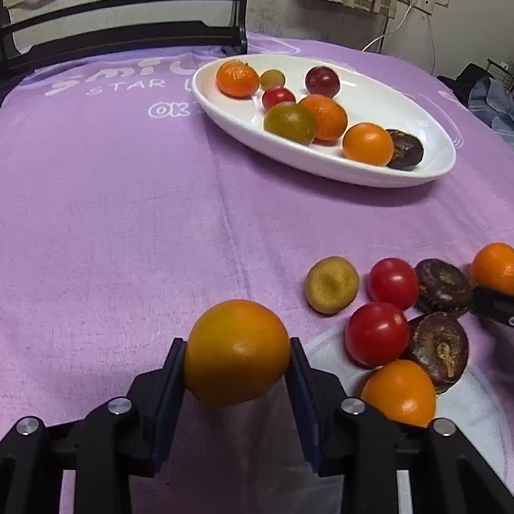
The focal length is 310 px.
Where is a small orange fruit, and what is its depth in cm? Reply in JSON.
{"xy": [238, 351], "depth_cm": 9.6}
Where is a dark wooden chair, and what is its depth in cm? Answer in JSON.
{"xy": [117, 39], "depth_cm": 31.5}
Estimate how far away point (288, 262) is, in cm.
16.7
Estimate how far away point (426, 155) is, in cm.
24.5
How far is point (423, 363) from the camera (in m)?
0.121
